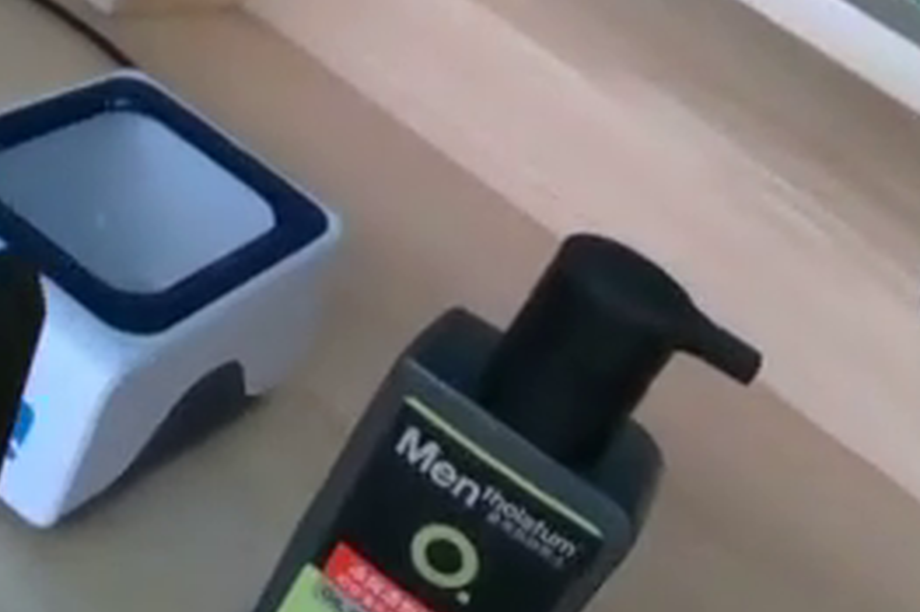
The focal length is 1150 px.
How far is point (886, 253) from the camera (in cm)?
49.1
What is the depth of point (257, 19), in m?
0.62
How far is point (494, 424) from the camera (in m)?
0.23
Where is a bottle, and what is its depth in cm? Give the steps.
Location: (463, 536)
Edges: (376, 402), (608, 576)
Span in the image = √((608 − 376)² + (576 − 402)²) = 290 px
True span ≈ 6.0 cm
Depth = focal length × true span ÷ span in the image = 1150 × 6.0 ÷ 290 = 23.8 cm
